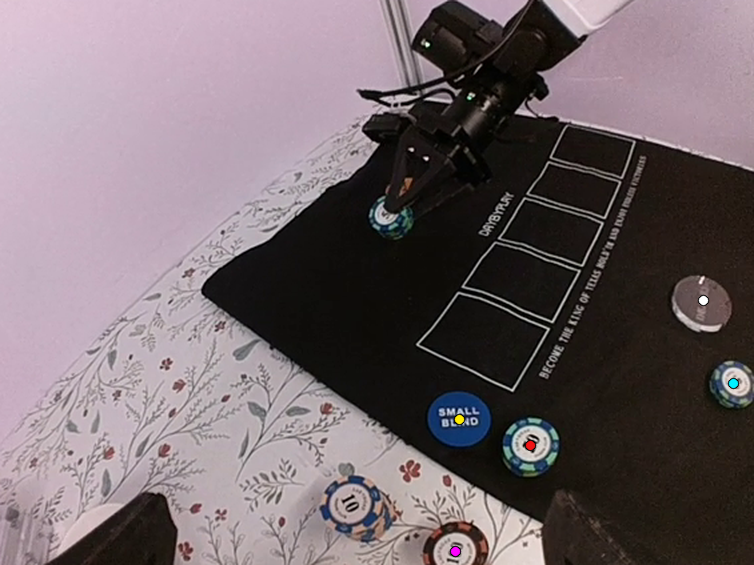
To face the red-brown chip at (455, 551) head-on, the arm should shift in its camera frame down.
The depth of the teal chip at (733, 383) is 0.267 m.
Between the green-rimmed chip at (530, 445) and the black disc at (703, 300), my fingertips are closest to the green-rimmed chip.
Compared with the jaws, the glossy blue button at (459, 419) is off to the right.
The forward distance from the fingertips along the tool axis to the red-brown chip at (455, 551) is 0.090 m.
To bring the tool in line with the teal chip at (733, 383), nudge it right.
